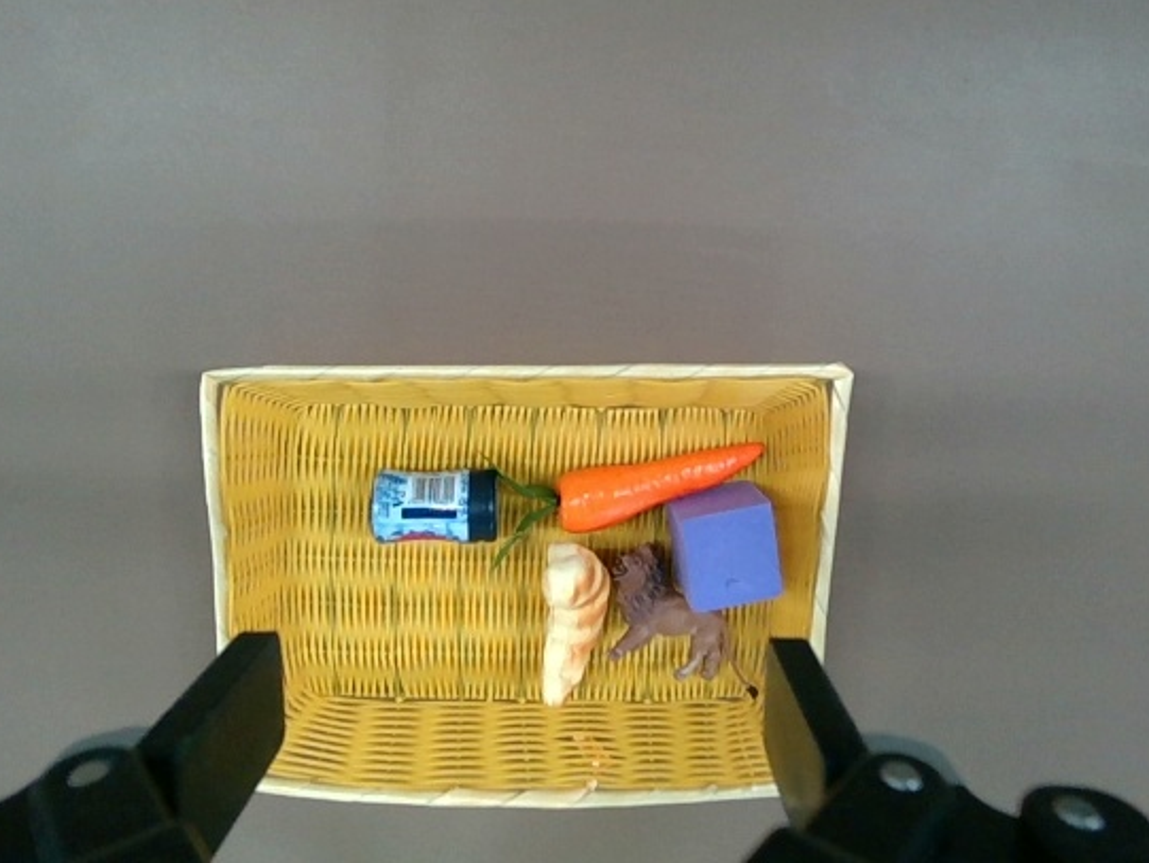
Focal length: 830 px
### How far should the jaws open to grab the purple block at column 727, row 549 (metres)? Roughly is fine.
0.07

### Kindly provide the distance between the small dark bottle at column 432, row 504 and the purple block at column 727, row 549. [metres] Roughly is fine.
0.19

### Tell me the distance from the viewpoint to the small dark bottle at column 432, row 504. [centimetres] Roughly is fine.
51

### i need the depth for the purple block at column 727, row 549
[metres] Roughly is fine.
0.51

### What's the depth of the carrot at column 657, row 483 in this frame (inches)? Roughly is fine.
21

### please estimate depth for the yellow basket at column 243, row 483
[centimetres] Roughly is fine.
51

